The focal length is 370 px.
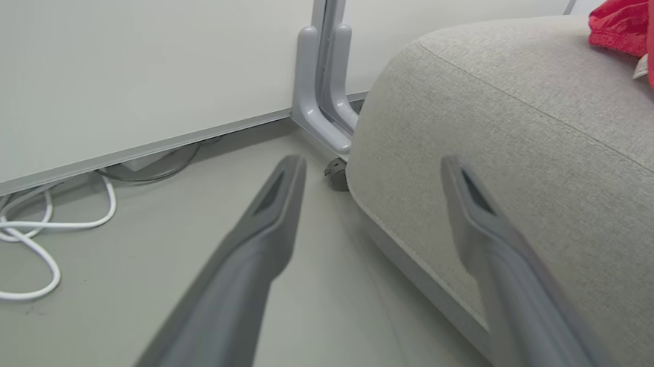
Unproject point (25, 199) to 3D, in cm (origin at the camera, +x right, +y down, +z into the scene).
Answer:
(-43.2, 2.0, 58.3)

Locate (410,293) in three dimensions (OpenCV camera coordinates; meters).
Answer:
(0.121, 0.159, 0.533)

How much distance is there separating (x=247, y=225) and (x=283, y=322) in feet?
1.443

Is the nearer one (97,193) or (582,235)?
(582,235)

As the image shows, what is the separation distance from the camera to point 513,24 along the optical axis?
0.391m

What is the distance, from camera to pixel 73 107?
494mm

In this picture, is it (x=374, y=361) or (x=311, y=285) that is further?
(x=311, y=285)

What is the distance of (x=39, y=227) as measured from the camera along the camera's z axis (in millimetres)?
551

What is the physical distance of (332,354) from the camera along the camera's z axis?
1.536 feet

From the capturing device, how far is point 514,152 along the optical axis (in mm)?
286

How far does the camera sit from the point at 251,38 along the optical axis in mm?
570

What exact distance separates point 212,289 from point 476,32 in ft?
1.308

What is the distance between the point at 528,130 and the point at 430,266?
0.633 feet

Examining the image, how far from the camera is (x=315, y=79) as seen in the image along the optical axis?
691mm

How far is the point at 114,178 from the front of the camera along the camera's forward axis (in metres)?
0.635

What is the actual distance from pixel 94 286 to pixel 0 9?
33.0 centimetres

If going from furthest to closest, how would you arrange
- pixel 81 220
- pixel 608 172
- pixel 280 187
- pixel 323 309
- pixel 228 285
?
pixel 81 220 → pixel 323 309 → pixel 608 172 → pixel 280 187 → pixel 228 285

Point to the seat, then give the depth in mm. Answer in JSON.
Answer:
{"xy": [579, 196], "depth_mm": 253}
